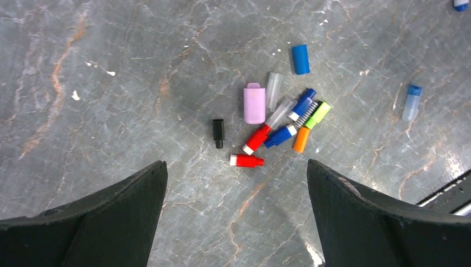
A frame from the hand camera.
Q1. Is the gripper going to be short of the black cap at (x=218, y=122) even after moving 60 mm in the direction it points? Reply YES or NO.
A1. YES

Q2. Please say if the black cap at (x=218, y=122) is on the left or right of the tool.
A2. left

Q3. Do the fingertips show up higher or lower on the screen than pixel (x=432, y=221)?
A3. higher

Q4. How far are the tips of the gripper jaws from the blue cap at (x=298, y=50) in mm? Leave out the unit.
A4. 168

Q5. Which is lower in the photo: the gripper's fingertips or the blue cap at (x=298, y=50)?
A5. the gripper's fingertips

